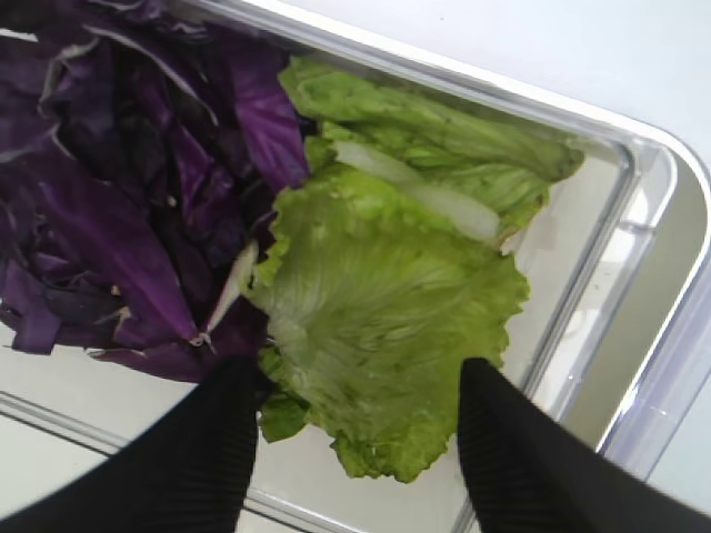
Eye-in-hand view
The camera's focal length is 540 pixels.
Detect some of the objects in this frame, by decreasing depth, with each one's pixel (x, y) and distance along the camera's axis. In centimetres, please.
1. clear plastic container: [579, 258]; 18.3 cm
2. green lettuce leaf: [374, 302]; 15.7 cm
3. green lettuce leaf: [319, 91]; 15.3 cm
4. purple cabbage piece: [142, 147]; 15.2 cm

